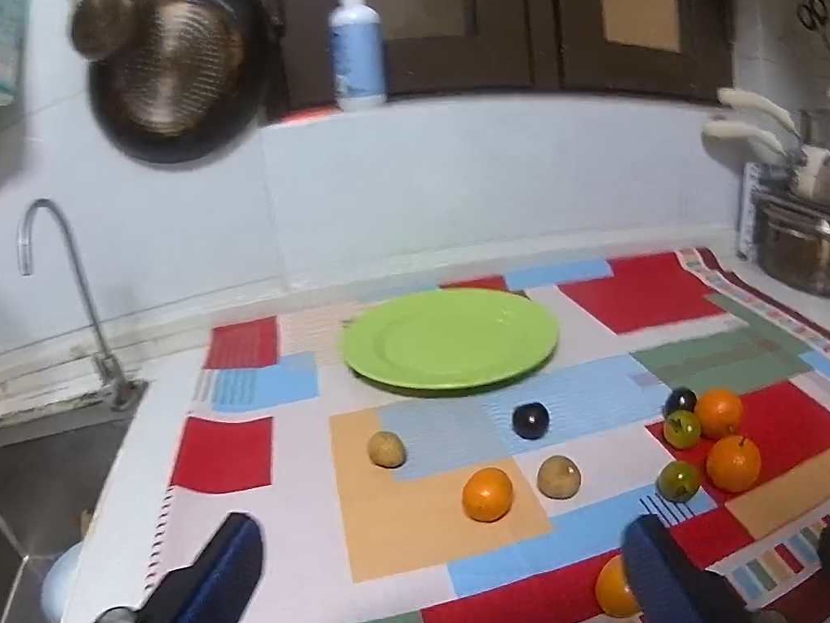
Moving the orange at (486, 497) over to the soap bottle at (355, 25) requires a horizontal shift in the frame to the left.
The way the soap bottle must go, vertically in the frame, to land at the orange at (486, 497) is down.
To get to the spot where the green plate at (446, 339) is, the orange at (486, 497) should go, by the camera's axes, 2 centimeters to the left, 11 centimeters up and 22 centimeters forward.
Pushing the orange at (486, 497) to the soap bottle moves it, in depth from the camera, farther
